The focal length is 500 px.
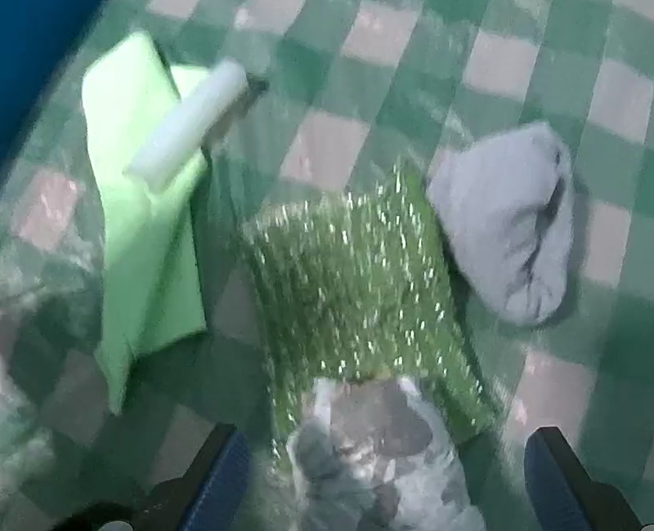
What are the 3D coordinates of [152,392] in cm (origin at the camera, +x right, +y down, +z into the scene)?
(-7.0, 4.9, 18.7)

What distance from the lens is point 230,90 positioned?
0.699ft

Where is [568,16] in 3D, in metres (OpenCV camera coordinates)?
(0.110, -0.122, 0.200)

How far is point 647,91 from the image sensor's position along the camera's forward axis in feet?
0.614

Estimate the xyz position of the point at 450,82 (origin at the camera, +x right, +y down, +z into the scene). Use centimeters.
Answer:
(5.3, -8.2, 20.9)

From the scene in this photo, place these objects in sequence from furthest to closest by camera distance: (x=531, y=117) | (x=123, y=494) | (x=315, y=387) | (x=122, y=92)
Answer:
(x=122, y=92) → (x=531, y=117) → (x=123, y=494) → (x=315, y=387)

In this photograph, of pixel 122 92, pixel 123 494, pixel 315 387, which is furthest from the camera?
pixel 122 92

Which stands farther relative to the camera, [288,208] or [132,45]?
[132,45]

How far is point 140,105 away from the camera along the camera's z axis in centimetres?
22.0

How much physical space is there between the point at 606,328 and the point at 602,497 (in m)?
0.111

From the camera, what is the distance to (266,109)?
0.220m

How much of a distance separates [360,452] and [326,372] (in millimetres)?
45

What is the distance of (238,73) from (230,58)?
2.5 centimetres

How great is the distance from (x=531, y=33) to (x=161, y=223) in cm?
18.6

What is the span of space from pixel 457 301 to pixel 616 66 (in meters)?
0.136

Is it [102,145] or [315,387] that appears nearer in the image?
[315,387]

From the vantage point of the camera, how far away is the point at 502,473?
6.23 inches

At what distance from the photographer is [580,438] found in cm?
15.8

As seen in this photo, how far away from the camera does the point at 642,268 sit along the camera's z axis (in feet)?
0.569

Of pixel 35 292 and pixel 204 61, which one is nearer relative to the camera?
pixel 35 292

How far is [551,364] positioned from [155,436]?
0.153m

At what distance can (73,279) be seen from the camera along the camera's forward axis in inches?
8.02

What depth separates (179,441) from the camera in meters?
0.179
